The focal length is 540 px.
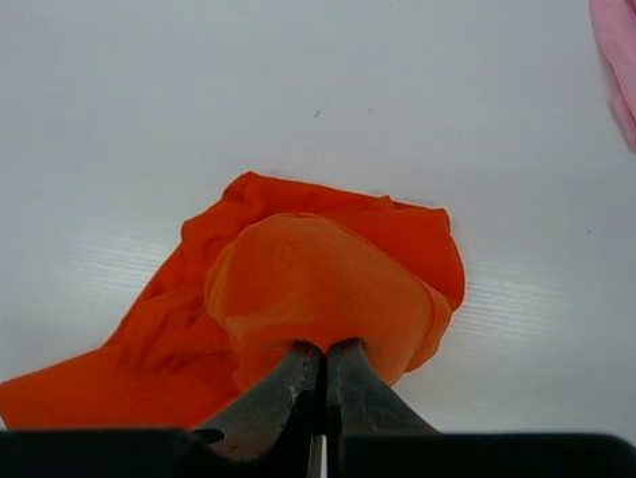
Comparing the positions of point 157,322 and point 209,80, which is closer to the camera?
point 157,322

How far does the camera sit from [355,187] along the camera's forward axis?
0.435 m

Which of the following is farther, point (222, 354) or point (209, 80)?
point (209, 80)

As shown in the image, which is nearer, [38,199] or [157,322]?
[157,322]

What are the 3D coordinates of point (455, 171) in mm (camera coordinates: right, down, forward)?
(111, -54, 429)

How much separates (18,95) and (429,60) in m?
0.352

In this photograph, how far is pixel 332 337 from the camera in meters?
0.127

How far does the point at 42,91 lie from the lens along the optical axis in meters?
0.475

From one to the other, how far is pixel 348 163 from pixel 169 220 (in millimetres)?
153

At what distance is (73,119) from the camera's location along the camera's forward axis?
468mm

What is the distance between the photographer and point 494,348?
403 millimetres

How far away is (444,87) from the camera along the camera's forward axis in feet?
1.448

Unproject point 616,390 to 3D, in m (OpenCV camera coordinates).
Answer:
(0.228, 0.116, 0.389)

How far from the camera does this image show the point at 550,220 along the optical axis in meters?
0.415

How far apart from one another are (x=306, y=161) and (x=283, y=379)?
354 mm

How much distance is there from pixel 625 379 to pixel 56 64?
53.5 centimetres

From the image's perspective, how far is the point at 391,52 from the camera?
0.450m

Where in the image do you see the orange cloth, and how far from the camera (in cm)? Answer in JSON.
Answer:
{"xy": [320, 301], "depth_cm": 14.9}
